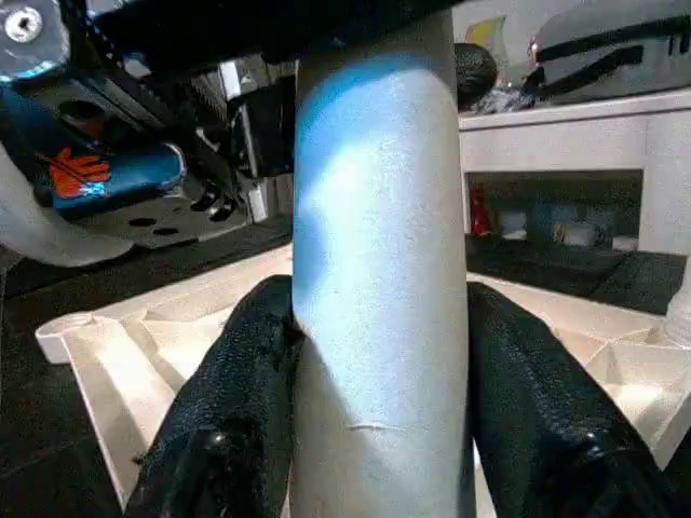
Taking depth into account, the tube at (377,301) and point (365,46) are 5.7 cm apart.
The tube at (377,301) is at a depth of 8.4 cm.
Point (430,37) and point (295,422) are 8.9 cm apart.
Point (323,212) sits 9.2 cm from the camera.
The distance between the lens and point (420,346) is 8.3 cm.
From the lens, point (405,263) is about 8.6 cm away.
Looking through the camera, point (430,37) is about 9.5 cm away.
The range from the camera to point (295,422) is 8.7 cm.
